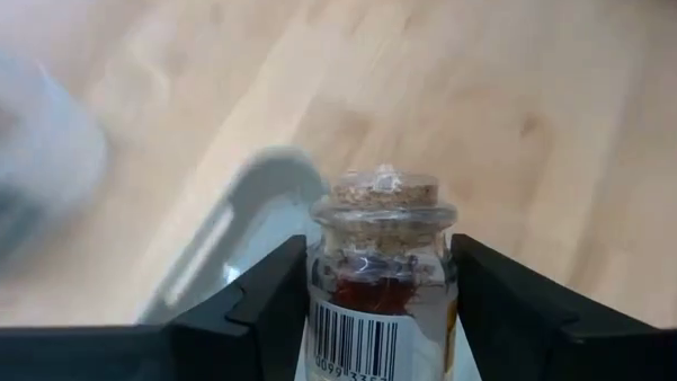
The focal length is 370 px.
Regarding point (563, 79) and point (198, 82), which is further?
point (563, 79)

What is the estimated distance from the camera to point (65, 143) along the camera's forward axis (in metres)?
0.244

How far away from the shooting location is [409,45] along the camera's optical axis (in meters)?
0.296

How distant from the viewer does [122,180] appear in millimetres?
244

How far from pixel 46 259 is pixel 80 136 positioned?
0.082 metres

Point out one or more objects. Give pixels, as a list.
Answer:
- small glass jar (377, 282)

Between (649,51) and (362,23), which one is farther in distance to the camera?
(649,51)

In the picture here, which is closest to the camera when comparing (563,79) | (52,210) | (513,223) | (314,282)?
(314,282)

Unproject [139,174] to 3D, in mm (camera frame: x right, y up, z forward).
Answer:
(-135, 11, 247)

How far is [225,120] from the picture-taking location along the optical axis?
0.862ft

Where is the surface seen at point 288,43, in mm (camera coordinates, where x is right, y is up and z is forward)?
(-38, 113, 282)

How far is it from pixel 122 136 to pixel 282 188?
115mm

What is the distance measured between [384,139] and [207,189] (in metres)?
0.133

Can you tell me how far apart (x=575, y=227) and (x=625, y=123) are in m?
0.109

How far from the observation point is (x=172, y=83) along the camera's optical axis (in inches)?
10.36

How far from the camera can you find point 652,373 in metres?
0.041

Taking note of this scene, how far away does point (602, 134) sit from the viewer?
0.303 m

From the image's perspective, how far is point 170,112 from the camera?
0.848 ft
